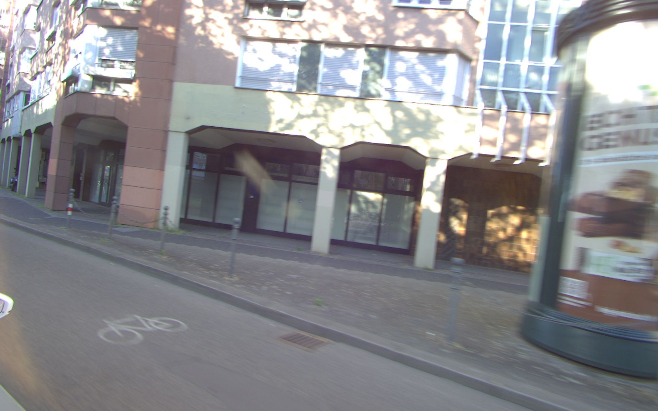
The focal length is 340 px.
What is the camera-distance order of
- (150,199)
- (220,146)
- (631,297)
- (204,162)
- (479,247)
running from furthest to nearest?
(204,162) → (220,146) → (479,247) → (150,199) → (631,297)

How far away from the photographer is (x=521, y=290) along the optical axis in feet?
27.4

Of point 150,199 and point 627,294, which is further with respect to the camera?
point 150,199

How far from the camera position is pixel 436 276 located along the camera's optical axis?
8889 mm

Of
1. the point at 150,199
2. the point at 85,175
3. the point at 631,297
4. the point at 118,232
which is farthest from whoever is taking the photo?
the point at 85,175

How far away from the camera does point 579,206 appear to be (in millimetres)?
4206

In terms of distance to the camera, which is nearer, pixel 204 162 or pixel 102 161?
pixel 204 162

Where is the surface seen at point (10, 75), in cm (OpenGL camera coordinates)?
(-2480, 1042, -2621)

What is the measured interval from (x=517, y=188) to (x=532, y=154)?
103 inches

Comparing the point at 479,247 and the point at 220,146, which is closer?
the point at 479,247

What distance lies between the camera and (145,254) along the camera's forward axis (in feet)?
24.5

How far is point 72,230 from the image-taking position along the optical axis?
9389mm

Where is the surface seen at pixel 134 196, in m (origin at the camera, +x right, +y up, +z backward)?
(-6.31, 0.57, -10.92)

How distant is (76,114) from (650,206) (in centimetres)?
1442

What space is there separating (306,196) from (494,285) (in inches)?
285

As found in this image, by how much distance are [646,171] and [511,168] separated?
23.8ft

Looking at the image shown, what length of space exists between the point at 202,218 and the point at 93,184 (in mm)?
10197

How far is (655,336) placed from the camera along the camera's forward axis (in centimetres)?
384

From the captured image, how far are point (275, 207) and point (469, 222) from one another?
7.27 m

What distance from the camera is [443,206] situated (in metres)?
12.2

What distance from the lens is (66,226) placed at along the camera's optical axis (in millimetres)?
9172

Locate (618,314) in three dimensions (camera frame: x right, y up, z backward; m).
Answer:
(3.33, -1.11, -3.92)

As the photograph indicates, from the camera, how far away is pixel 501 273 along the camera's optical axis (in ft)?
36.7
